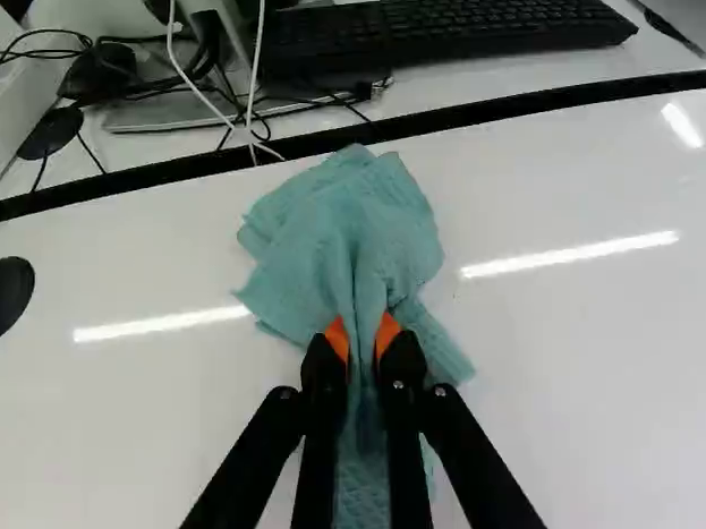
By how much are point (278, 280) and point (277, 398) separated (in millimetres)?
100

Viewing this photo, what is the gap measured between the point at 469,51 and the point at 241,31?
247 mm

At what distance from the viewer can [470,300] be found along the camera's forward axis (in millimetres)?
211

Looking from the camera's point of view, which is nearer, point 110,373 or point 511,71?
point 110,373

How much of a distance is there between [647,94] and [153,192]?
0.57m

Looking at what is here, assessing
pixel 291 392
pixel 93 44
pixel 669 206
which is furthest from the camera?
pixel 93 44

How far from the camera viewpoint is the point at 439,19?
12.41 inches

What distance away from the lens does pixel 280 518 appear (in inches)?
6.32

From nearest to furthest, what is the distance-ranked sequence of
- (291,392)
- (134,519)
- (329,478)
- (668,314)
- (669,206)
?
(329,478) < (291,392) < (134,519) < (668,314) < (669,206)

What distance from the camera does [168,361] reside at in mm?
213

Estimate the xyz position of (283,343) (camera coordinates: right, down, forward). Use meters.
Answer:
(-0.054, 0.062, 0.211)

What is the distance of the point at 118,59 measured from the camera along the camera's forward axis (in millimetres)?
345

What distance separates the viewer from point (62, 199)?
30.6 centimetres

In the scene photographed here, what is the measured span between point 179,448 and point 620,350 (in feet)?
1.06

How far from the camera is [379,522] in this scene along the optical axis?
0.13 metres

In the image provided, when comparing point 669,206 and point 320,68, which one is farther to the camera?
point 320,68

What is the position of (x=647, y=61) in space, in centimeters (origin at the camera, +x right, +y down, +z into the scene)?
(35.3, -24.4, 30.4)

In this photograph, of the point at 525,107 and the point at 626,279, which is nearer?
the point at 626,279

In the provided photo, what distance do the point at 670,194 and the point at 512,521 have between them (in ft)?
1.07

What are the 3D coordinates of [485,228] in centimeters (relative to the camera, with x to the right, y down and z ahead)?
(11.8, -3.2, 23.7)

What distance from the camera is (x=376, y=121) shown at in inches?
11.80

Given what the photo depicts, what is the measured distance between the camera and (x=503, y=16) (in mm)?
314

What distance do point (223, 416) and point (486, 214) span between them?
0.27m
